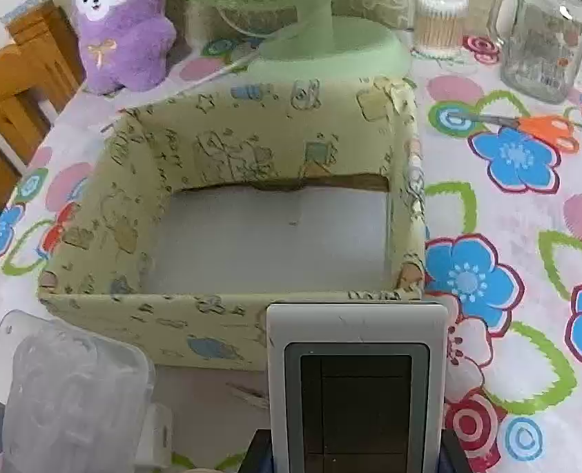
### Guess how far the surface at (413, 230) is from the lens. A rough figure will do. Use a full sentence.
The surface at (413, 230) lies at roughly 0.18 m from the camera.

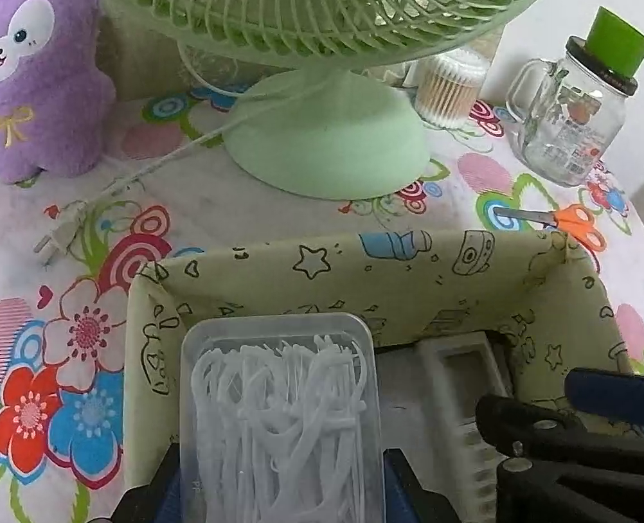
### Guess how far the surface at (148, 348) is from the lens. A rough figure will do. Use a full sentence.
The surface at (148, 348) lies at roughly 0.12 m from the camera.

